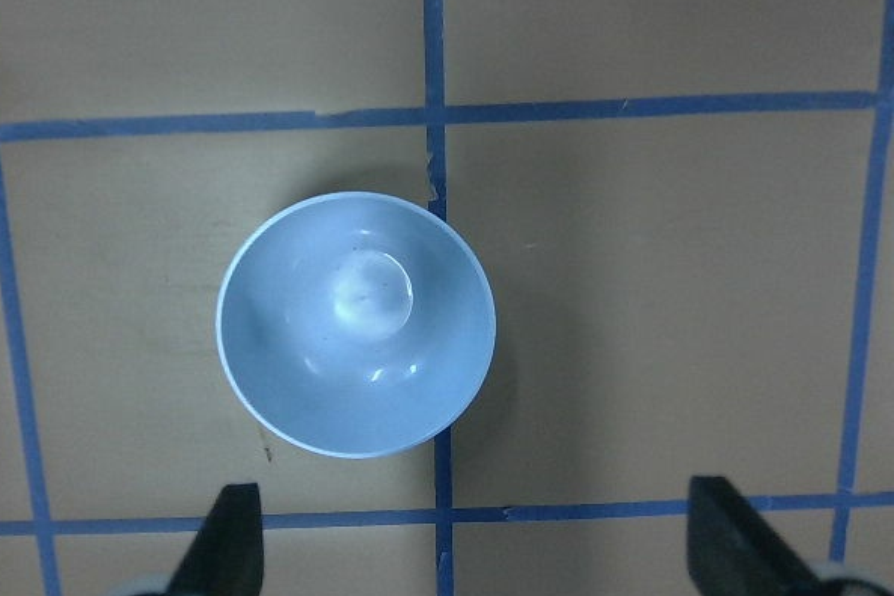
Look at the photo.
How far forward, along the gripper's axis, is the bowl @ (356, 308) from the tips of the jaws in inches?
9.4in
Could you work out how far sideways the hand has to go to line up with the bowl in inches?
left by 1.8in
